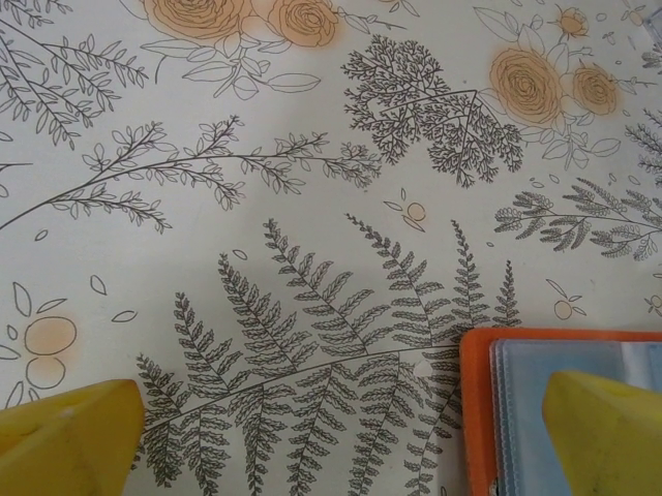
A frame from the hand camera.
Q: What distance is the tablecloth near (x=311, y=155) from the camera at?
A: 14.9 centimetres.
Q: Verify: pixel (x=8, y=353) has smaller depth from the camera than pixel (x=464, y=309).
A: Yes.
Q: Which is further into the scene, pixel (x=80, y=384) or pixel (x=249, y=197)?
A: Pixel (x=249, y=197).
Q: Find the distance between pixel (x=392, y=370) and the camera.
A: 13.8 centimetres.
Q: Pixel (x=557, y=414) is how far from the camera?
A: 8.9 centimetres.
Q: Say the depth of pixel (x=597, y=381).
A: 8.3 centimetres.
